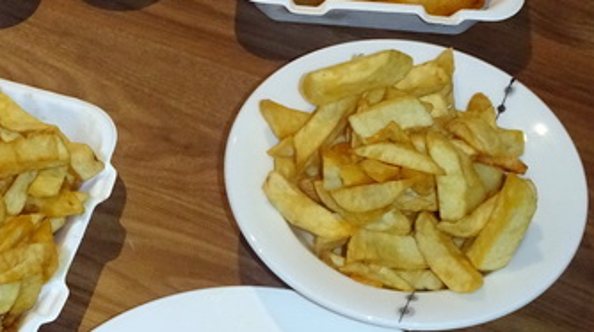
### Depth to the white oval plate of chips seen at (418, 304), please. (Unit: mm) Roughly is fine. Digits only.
750

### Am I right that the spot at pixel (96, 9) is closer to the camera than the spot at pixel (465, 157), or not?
no

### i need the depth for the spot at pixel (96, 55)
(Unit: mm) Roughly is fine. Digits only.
894

